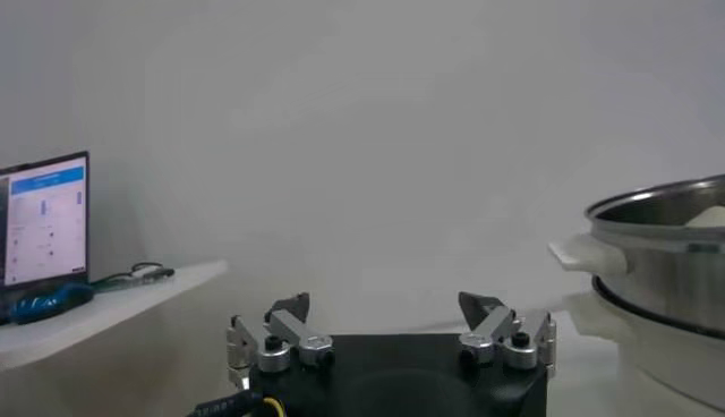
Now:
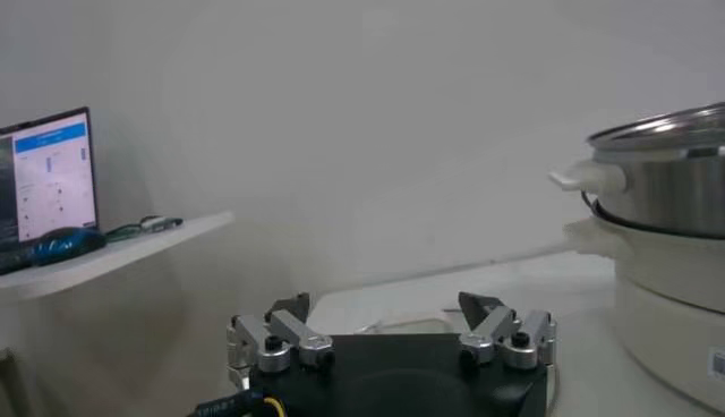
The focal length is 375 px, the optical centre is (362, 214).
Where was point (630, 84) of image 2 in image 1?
[624, 145]
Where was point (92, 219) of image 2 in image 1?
[82, 264]
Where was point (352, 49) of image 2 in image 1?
[352, 103]
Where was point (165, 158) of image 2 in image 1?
[162, 202]
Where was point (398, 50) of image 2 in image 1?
[397, 106]
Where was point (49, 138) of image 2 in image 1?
[46, 181]
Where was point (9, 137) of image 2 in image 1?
[6, 178]
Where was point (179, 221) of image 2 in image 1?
[171, 272]
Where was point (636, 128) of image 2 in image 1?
[633, 198]
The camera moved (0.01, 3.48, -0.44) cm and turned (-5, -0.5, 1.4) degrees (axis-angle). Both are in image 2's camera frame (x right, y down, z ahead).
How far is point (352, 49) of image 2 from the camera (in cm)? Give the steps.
Match in image 1: (352, 103)
Lens distortion: small
Corrected for the turn = (352, 103) rotated by (5, 0.5, -1.4) degrees = (352, 67)
Shift in y = 67 - 49 = 18 px
Pixels from centre = 67 - 214 = -147 px
Depth = (focal length × move down - pixels from centre × move ahead) / shift = (375 × 3.48 - (-147) × (-0.44)) / 18 = (1305 - 64.68) / 18 = 1240.32 / 18 = 68.9 cm
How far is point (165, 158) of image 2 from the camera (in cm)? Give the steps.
Match in image 1: (162, 202)
Lens distortion: small
Corrected for the turn = (162, 202) rotated by (5, 0.5, -1.4) degrees = (164, 174)
Shift in y = 174 - 158 = 16 px
Pixels from centre = 174 - 214 = -40 px
Depth = (focal length × move down - pixels from centre × move ahead) / shift = (375 × 3.48 - (-40) × (-0.44)) / 16 = (1305 - 17.6) / 16 = 1287.4 / 16 = 80.5 cm
